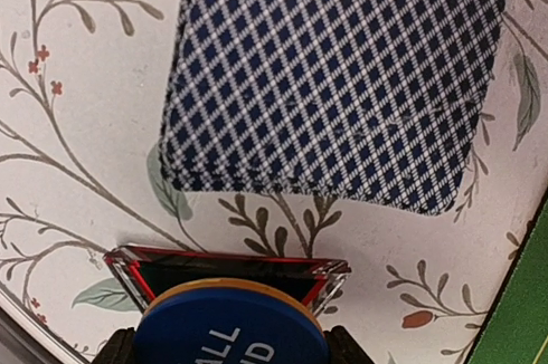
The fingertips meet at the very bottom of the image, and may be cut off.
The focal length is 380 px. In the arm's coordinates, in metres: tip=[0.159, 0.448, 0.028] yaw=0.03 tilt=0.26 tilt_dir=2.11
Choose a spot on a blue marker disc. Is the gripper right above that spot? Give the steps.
Blue marker disc: pixel (230, 351)
Where the gripper would land: (231, 347)
Offset right in the picture ~ 0.002 m
Offset up in the picture ~ 0.009 m
Picture right, in the arm's axes = (cos(yaw), sin(yaw)) = (cos(0.03), sin(0.03)) = (1.000, 0.030)
Picture up, in the arm's axes = (-sin(yaw), cos(yaw)) = (-0.030, 1.000)
Move = offset right * picture right + offset up * picture up = 0.002 * (1.000, 0.030) + 0.009 * (-0.030, 1.000) = (0.002, 0.009) m
Target = tip + move = (0.159, 0.448) + (0.002, 0.009) = (0.161, 0.457) m
Length of the move = sqrt(0.002**2 + 0.009**2) = 0.009 m
Lined up (within 0.02 m)? 0.009 < 0.02, so yes
